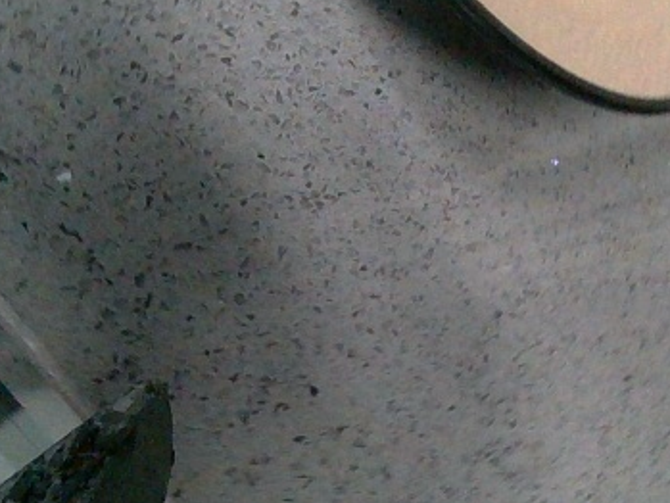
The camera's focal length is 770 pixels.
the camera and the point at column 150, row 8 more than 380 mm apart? No.
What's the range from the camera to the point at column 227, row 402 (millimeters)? 172
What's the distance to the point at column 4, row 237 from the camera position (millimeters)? 152
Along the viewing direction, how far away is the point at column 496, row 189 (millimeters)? 234
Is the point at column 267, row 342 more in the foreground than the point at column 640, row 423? Yes.
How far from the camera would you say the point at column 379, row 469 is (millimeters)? 191
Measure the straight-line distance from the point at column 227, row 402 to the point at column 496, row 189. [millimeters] 110
